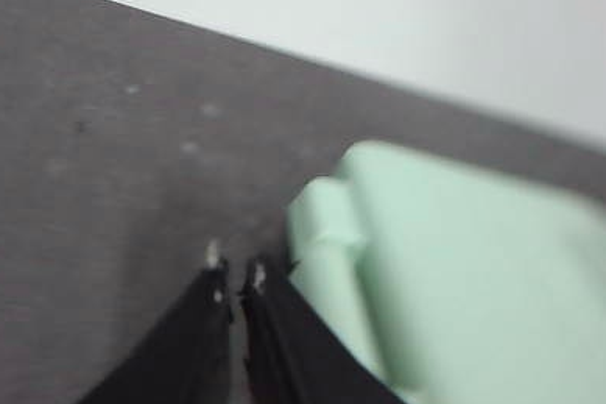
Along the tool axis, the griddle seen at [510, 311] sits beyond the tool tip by 11.9 cm.
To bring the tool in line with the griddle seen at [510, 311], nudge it right.
